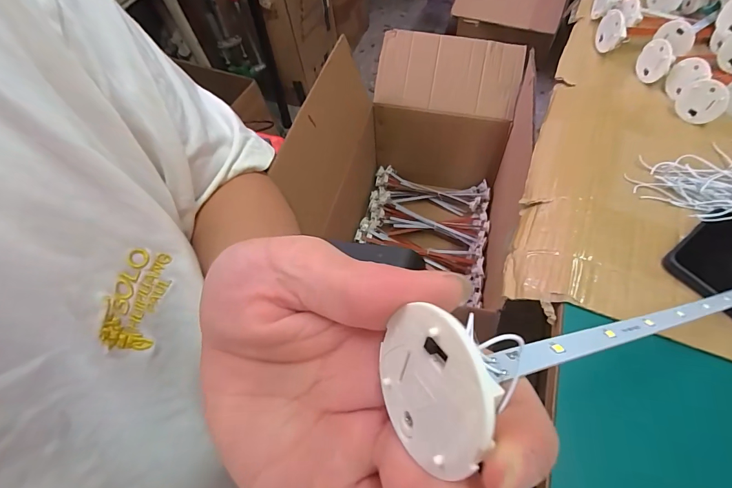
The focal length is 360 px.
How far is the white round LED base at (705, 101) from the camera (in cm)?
33.7
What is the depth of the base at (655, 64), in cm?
37.1
